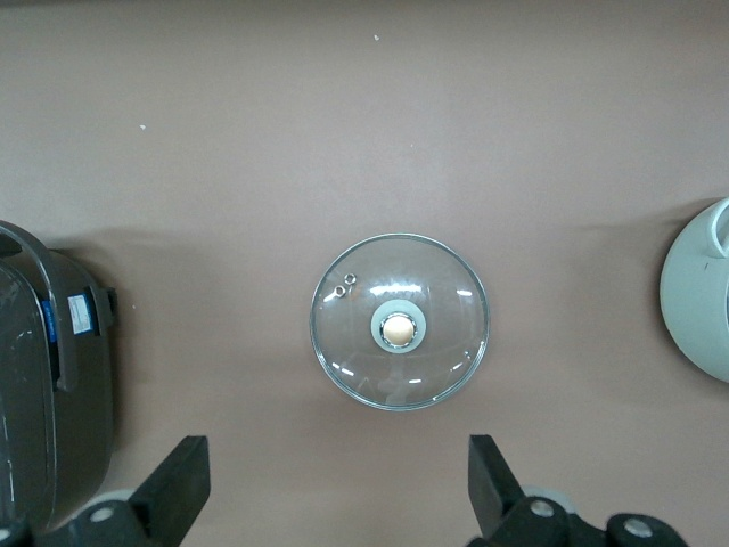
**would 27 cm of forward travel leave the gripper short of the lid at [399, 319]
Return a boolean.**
true

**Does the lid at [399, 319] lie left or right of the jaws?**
Measured against the claw, the lid at [399, 319] lies right.

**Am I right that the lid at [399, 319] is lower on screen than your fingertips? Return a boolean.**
False.

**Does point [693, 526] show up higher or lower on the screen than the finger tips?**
In the 2D image, point [693, 526] appears lower than the finger tips.

